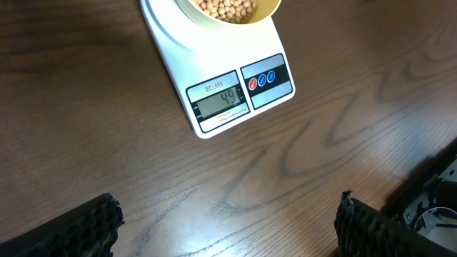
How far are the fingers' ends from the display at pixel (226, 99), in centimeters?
19.5

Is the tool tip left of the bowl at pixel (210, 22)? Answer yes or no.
no

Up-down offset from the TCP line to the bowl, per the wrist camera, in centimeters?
up by 6.6

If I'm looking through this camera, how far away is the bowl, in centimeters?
21.5

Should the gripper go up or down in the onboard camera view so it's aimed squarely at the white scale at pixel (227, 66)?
up

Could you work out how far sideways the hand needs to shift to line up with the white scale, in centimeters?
left by 0.4

